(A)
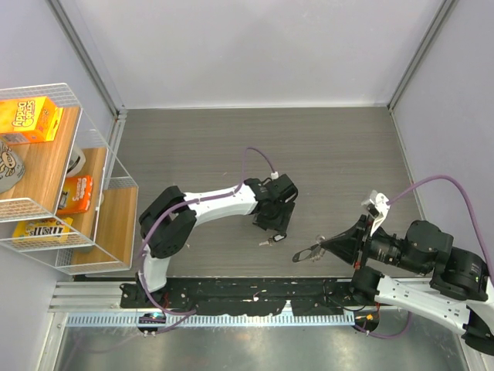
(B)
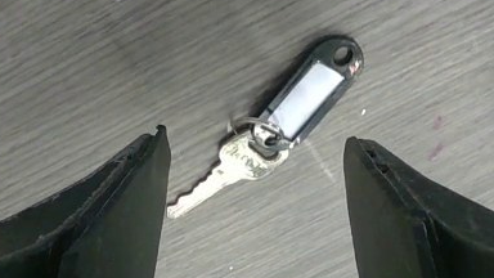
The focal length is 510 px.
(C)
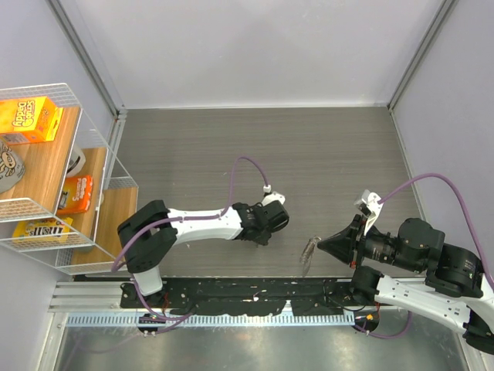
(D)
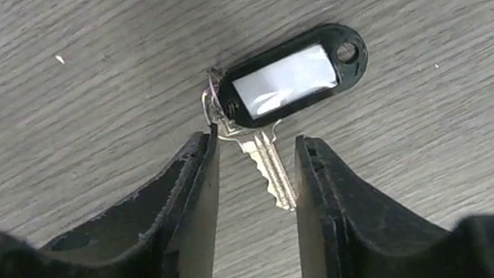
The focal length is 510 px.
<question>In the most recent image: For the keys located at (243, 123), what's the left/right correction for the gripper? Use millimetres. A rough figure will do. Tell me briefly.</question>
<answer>About 5 millimeters left, I think.</answer>
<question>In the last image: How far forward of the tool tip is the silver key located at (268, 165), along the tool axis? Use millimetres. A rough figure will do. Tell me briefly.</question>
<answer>The silver key located at (268, 165): 7 millimeters.</answer>
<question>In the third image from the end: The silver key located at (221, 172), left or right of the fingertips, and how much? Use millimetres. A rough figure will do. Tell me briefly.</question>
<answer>Approximately 14 millimeters left.</answer>
